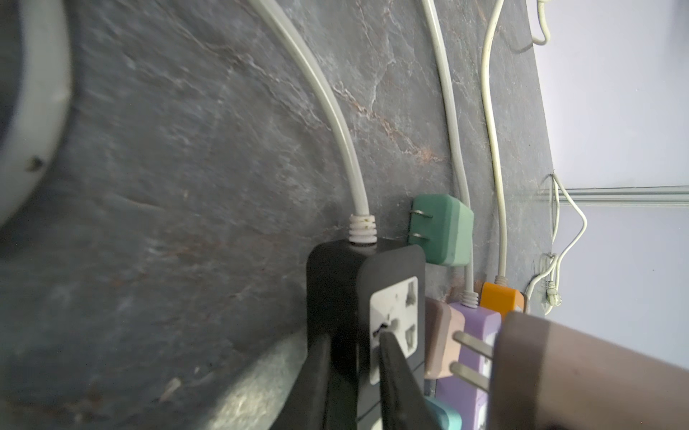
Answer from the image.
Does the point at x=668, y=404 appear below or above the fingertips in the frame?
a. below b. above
a. below
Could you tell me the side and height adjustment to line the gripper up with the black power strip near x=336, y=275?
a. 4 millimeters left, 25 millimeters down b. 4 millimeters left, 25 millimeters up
b. 4 millimeters left, 25 millimeters up
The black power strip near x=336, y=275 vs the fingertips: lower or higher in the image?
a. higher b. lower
a. higher
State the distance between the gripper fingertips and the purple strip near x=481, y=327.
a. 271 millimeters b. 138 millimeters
b. 138 millimeters
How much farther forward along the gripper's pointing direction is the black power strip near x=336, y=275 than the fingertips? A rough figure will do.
12 millimeters
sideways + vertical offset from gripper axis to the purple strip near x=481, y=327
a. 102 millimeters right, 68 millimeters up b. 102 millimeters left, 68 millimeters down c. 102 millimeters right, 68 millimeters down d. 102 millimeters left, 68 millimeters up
c. 102 millimeters right, 68 millimeters down
